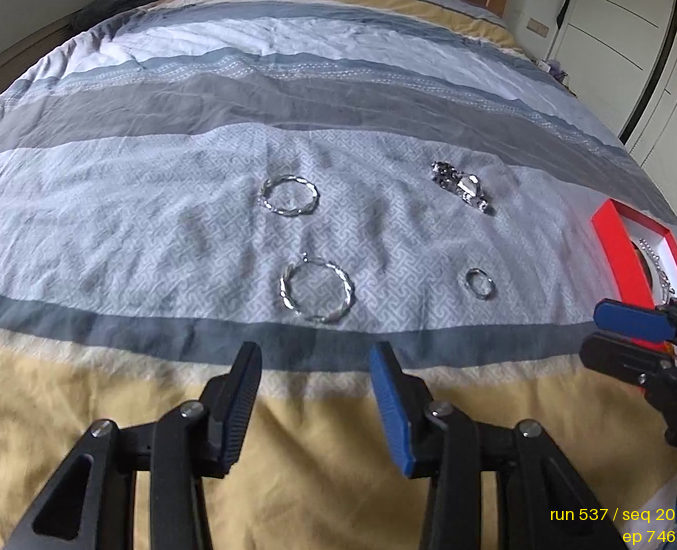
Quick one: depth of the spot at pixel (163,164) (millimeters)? 206mm
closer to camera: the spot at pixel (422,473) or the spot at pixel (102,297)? The spot at pixel (422,473)
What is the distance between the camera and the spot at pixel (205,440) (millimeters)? 69mm
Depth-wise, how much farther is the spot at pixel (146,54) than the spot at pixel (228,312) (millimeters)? 216mm
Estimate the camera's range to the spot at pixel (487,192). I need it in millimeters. 250mm
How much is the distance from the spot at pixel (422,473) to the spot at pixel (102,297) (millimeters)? 178mm
